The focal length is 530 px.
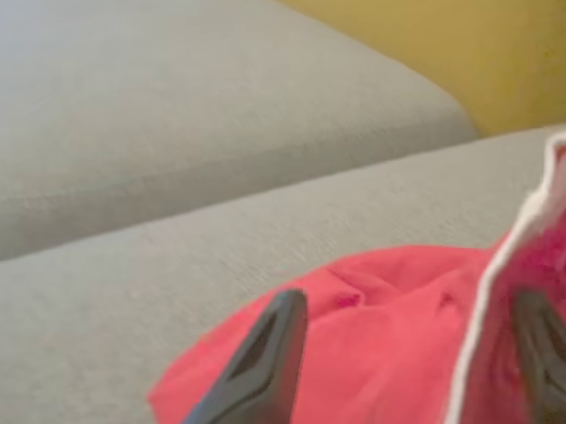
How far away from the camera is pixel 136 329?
0.248m

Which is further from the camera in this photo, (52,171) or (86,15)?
(86,15)

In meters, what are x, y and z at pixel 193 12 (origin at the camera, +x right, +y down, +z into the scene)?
(-0.128, -0.302, 0.876)

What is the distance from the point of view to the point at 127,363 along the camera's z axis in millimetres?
229

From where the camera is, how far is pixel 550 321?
0.082 metres

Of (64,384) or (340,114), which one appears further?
(340,114)

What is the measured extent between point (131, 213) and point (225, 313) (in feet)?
0.854

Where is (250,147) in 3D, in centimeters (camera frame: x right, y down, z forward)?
(-2.8, -6.1, 52.8)

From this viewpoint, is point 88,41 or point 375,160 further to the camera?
point 88,41

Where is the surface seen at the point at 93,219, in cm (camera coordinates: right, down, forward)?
(-15.2, 0.8, 47.8)

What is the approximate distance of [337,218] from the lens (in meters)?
0.328

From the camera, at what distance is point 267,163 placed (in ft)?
1.740

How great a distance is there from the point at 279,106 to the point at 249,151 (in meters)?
0.071

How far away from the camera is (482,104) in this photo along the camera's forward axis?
67.7 cm

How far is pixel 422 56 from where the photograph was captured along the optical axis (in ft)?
2.507

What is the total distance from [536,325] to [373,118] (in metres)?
0.520

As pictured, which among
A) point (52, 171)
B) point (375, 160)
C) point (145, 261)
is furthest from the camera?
point (375, 160)

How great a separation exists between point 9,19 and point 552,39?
70.8cm

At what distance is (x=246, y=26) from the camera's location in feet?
2.700

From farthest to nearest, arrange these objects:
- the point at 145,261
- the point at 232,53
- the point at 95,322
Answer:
the point at 232,53 → the point at 145,261 → the point at 95,322

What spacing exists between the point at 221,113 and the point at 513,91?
36.1 centimetres

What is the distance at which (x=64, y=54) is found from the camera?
673 millimetres

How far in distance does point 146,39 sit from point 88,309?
53.8cm
